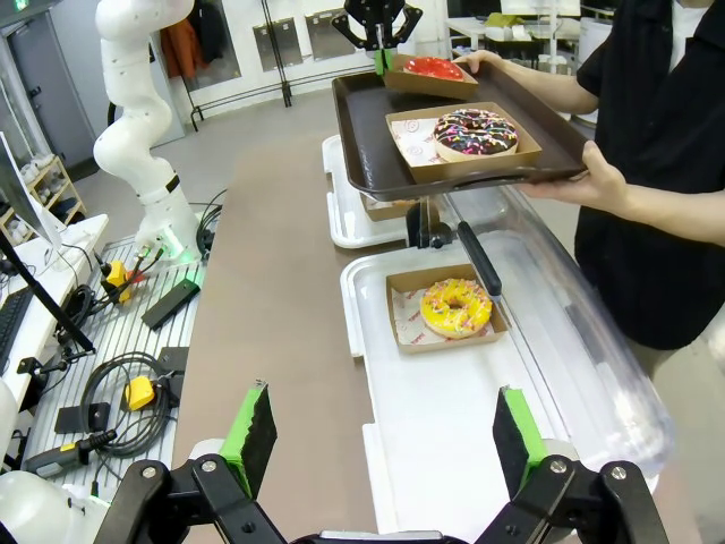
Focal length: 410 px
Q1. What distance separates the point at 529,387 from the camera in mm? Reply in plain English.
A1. Its depth is about 459 mm.

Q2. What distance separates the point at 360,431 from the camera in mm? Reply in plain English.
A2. Its depth is about 465 mm.

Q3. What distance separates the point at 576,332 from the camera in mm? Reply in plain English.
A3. Its depth is about 493 mm.

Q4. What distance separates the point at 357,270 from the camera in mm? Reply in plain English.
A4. Its depth is about 624 mm.

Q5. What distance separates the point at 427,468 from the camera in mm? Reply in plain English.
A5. Its depth is about 410 mm.

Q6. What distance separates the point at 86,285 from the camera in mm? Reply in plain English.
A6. Its depth is about 931 mm.

